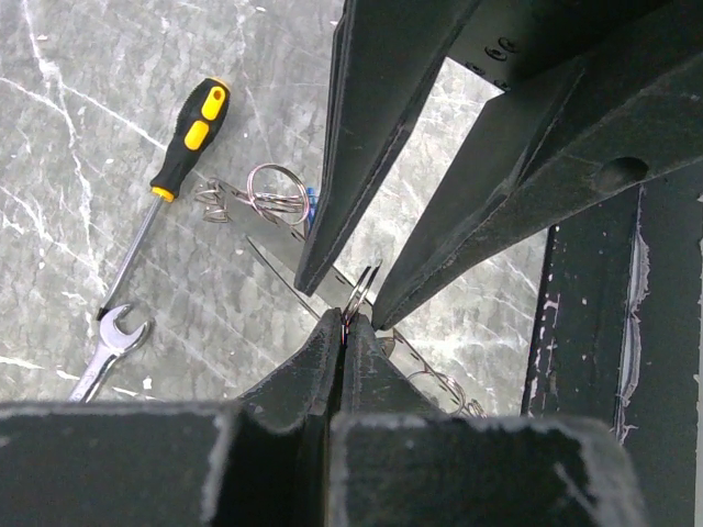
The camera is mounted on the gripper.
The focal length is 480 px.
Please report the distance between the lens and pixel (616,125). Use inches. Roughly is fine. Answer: Pixel (616,125) appears at a camera distance of 3 in.
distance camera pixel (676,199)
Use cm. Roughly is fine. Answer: The z-distance from the camera to pixel (676,199) is 37 cm.
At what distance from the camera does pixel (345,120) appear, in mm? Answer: Pixel (345,120) appears at a camera distance of 92 mm.
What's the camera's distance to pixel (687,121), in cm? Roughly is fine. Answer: Looking through the camera, pixel (687,121) is about 7 cm away.
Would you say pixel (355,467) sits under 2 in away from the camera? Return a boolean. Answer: true
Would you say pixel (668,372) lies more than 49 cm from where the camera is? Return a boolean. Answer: false
